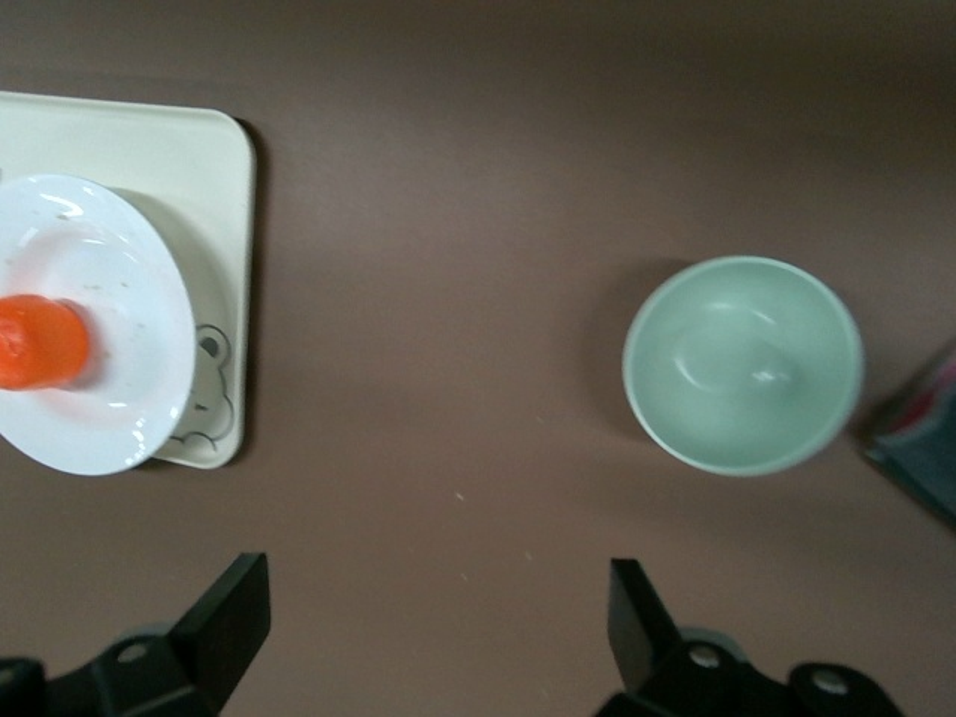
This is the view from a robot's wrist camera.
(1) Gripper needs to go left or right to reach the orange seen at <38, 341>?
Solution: Left
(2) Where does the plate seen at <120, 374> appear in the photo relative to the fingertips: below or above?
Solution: Above
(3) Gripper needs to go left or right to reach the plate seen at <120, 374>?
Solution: Left
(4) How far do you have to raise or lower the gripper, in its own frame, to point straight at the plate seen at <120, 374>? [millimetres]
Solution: 13 mm up
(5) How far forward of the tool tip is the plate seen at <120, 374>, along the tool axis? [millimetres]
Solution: 310 mm
